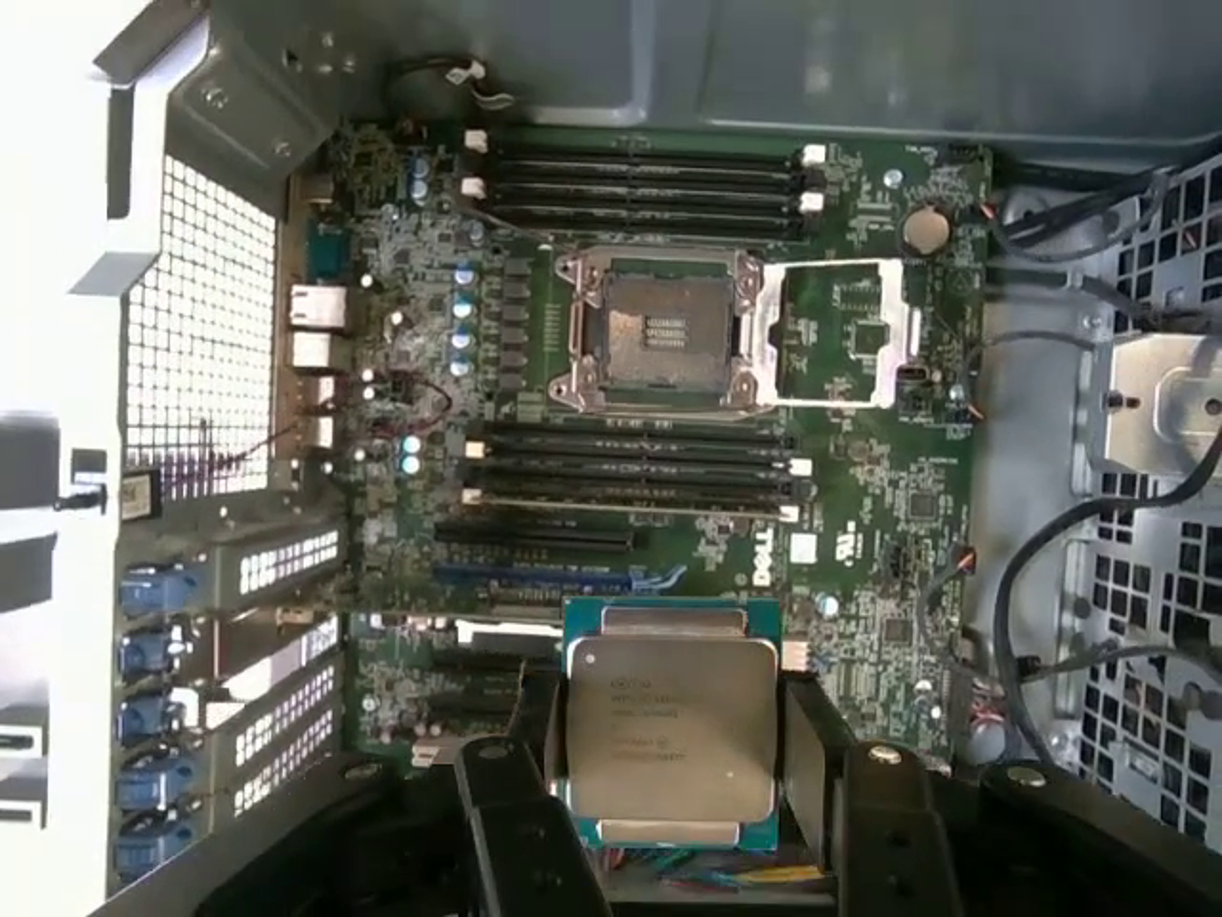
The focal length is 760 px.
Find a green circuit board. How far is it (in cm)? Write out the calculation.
Location: (871, 516)
Edges: (344, 443), (970, 450)
Size in pixels = sqrt((970 - 344)^2 + (450 - 443)^2) = 626 px
Physical size ≈ 28.8 cm
Depth = focal length * physical size / size in pixels = 760 * 28.8 / 626 = 35.0 cm
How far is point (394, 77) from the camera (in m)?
0.300
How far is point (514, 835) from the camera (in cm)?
8.7
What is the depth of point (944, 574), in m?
0.337
